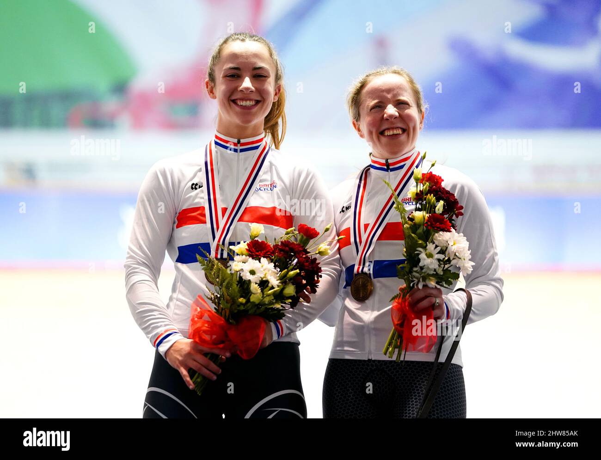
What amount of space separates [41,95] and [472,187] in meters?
4.50

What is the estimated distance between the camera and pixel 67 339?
4.95 meters

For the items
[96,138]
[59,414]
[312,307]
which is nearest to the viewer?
[312,307]

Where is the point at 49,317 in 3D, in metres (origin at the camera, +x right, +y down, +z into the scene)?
(-1.89, 0.66, 5.25)

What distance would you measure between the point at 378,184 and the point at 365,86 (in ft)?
1.33

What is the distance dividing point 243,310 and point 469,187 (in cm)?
98

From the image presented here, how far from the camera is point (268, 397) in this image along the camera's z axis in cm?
233

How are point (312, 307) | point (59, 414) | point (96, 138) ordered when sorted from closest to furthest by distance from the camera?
point (312, 307) < point (59, 414) < point (96, 138)

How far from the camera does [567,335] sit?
16.3 feet

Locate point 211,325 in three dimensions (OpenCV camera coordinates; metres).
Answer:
(-0.29, 0.31, 2.24)

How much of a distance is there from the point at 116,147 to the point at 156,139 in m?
0.61

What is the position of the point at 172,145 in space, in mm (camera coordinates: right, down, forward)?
(-1068, -705, 5801)

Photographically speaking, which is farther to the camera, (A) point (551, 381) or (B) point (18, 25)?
(B) point (18, 25)

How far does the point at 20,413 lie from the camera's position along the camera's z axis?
4309 mm

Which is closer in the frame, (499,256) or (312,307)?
(312,307)

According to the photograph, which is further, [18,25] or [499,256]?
[18,25]

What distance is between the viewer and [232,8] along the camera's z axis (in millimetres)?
5734

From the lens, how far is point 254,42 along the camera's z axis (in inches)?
104

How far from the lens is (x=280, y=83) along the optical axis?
277cm

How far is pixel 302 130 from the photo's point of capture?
5.50 meters

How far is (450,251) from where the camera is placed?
7.48ft

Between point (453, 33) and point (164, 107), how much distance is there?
8.13 feet

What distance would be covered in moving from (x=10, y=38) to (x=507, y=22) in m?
4.16
